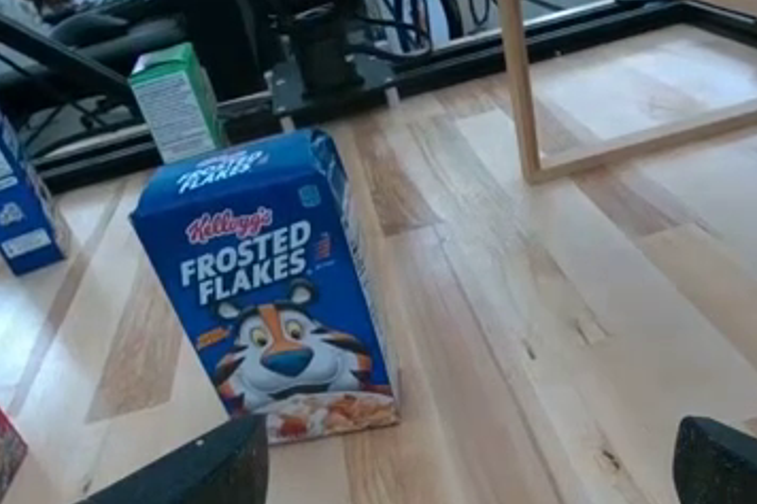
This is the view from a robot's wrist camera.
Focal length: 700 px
Next: overall length of the blue cereal box located at x=245, y=226. I need it in mm.
=> 126 mm
Edge to edge, how wide is the blue cereal box located at x=245, y=226? I need it in mm.
=> 75 mm
Depth of the green box located at x=171, y=81 from the viewer? I need it in mm.
=> 476 mm
What's the depth to the blue cereal box located at x=245, y=226? I need it in mm.
=> 253 mm
